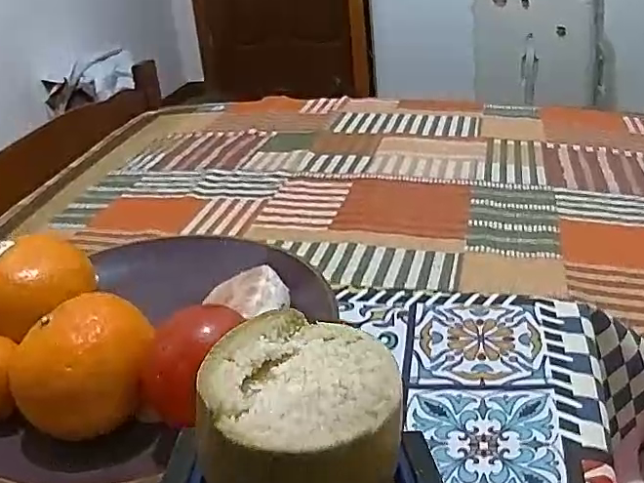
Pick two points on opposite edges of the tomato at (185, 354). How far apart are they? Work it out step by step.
Real size: about 4.3 cm
Edge pixels: (157, 414), (209, 305)
Size in the image = sqrt((209 - 157)^2 + (414 - 305)^2) = 121 px
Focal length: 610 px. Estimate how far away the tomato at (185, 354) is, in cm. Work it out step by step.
Distance from the camera = focal length * real size / size in the image = 610 * 4.3 / 121 = 21.7 cm
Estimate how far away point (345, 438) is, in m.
0.087
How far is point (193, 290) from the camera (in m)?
0.326
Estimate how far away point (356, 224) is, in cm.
80.4
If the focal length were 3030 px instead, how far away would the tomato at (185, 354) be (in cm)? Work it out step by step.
Distance from the camera = focal length * real size / size in the image = 3030 * 4.3 / 121 = 107.7 cm
